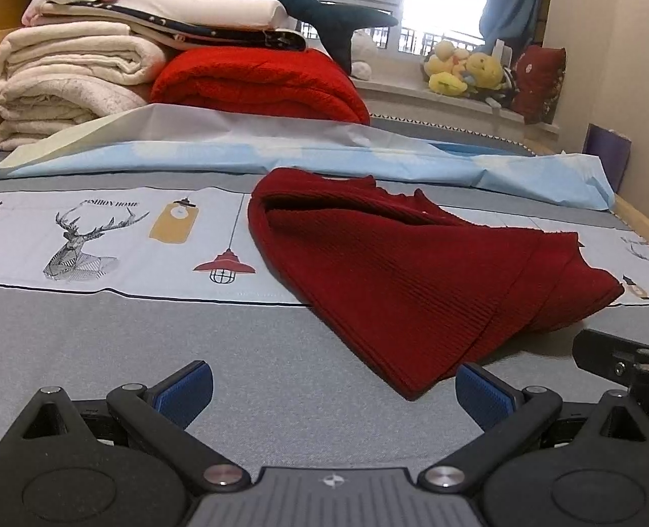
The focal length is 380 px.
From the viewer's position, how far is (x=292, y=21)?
2.946 ft

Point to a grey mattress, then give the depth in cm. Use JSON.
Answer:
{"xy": [94, 340], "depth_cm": 32.3}

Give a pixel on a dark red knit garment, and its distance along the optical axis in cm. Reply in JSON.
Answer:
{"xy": [413, 280], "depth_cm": 41.2}

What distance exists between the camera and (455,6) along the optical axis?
176.7 cm

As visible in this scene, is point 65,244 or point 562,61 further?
point 562,61

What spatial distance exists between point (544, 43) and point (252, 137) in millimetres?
1458

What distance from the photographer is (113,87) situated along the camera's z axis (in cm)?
76.0

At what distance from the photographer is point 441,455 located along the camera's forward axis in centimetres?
26.8

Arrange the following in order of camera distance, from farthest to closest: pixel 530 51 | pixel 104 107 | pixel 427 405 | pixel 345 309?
pixel 530 51 → pixel 104 107 → pixel 345 309 → pixel 427 405

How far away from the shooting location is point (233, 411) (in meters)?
0.29

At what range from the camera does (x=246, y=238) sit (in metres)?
0.52

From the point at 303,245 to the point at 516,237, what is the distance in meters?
0.28

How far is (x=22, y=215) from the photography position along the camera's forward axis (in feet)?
1.67

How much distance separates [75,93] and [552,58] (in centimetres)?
164.6

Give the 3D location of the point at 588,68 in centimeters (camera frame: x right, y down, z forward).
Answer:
(110.4, -83.8, 114.3)

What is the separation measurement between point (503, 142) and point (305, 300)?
1.31 m

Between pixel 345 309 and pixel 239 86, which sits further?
pixel 239 86

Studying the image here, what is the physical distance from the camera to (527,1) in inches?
55.94

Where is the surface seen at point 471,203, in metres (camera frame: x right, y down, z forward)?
(0.302, -0.125, 0.730)
